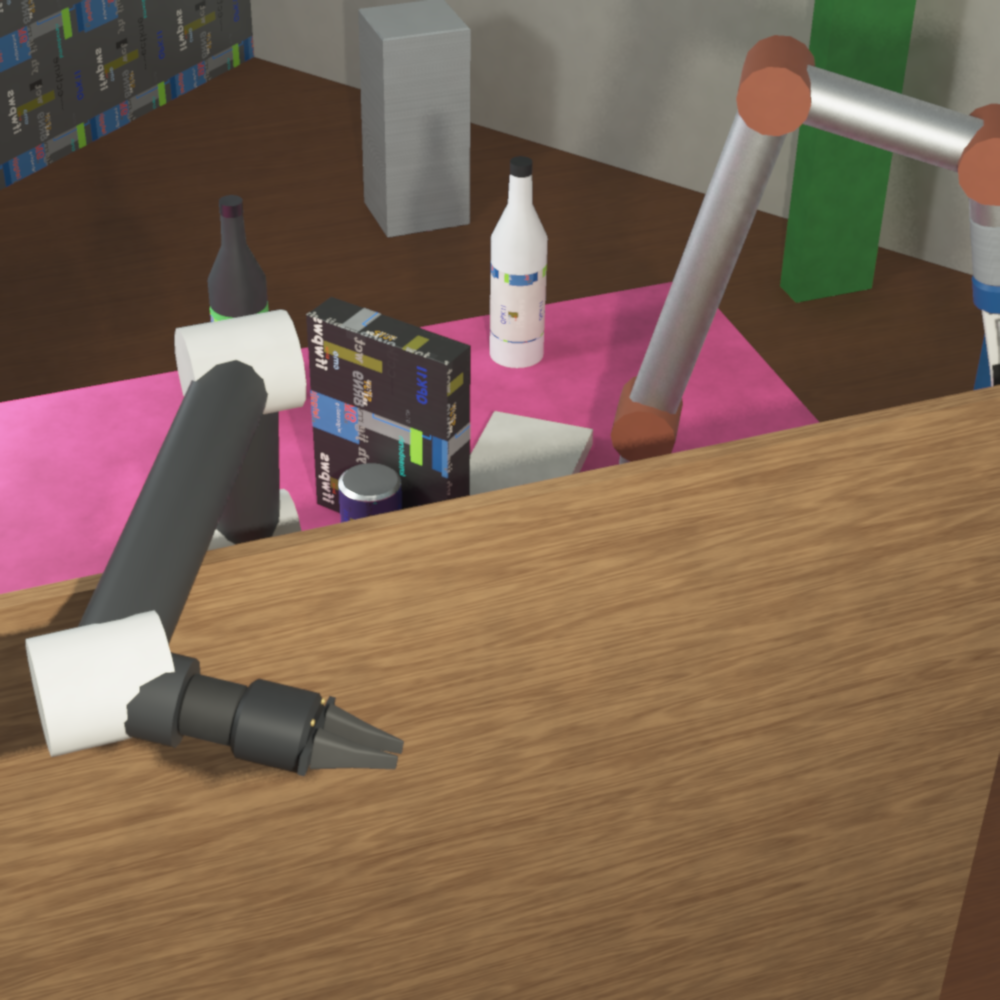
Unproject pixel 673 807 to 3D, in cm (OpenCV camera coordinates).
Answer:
(19.7, 34.9, 211.1)

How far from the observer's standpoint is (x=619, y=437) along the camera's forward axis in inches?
86.79

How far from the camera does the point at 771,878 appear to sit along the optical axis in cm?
225.6

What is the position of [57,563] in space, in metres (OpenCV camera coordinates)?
(-0.537, 0.077, 2.257)

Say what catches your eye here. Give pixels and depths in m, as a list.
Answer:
- bottle [518, 275]: 2.532 m

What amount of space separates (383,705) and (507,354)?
0.87 metres

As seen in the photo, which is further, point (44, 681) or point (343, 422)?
point (343, 422)

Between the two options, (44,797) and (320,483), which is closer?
(44,797)

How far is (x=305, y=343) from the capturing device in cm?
428.8

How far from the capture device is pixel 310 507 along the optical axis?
92.68 inches

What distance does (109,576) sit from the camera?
1564mm

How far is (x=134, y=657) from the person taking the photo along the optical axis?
148.2 cm

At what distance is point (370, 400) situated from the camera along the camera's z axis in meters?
2.21

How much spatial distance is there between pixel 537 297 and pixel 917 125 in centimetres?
75.9

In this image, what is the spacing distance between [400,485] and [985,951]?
52.12 inches

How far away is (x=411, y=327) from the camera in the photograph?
7.121ft

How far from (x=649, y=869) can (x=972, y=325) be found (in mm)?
2568

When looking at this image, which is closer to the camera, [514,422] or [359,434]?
[359,434]
